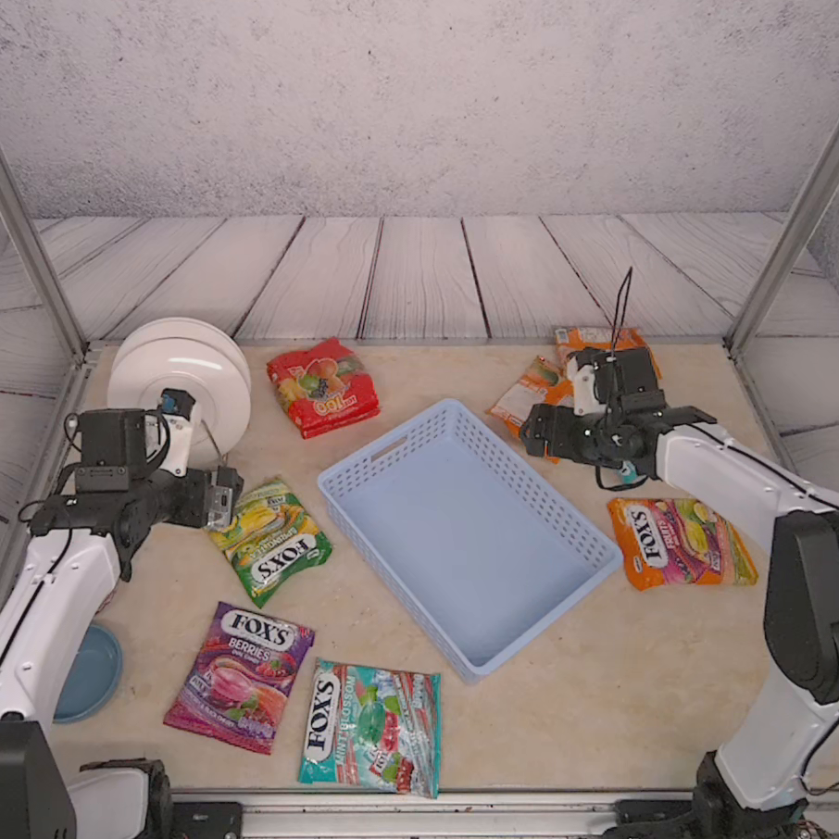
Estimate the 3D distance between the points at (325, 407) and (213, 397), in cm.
19.0
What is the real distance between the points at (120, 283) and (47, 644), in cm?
80.7
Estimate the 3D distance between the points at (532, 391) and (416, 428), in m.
0.231
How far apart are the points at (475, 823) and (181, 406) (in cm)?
55.5
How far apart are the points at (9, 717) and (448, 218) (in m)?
0.868
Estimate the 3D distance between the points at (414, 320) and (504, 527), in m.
0.407
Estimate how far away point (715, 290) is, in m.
1.192
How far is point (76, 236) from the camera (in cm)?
110.5
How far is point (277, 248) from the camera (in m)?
1.116
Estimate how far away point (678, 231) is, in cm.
109.9
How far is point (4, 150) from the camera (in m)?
0.988
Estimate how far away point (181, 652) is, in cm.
88.5
